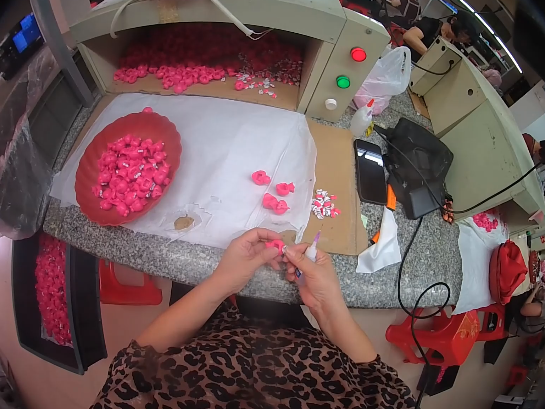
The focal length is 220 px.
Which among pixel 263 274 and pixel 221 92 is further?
pixel 221 92

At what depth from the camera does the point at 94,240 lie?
33.4 cm

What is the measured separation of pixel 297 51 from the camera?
1.725 ft

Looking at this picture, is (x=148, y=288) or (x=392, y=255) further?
(x=148, y=288)

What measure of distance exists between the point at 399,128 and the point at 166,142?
1.935 feet

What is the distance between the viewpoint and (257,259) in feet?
1.06

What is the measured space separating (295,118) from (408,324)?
48.74 inches

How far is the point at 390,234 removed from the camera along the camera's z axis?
42.6 centimetres

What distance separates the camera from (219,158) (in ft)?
1.34

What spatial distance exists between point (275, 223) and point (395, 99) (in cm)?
64.3

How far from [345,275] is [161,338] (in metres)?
0.35

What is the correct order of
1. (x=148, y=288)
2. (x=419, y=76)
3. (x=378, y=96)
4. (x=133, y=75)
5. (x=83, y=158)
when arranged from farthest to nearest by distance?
(x=148, y=288)
(x=419, y=76)
(x=378, y=96)
(x=133, y=75)
(x=83, y=158)

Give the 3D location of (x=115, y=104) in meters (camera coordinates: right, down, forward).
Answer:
(-0.423, -0.282, 0.430)

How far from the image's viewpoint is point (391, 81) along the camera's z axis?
1.670 feet

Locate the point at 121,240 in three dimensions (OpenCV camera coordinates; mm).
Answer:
(-294, 64, 346)

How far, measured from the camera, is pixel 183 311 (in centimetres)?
28.4

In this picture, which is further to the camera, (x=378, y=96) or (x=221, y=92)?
(x=378, y=96)

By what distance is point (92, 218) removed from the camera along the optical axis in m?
0.32

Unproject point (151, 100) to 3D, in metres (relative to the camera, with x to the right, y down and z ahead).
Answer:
(-0.303, -0.272, 0.445)

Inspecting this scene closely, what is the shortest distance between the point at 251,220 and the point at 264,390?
275mm

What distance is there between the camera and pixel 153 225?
355mm

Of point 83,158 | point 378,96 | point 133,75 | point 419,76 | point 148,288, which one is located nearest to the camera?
point 83,158

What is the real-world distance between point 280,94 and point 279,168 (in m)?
0.22
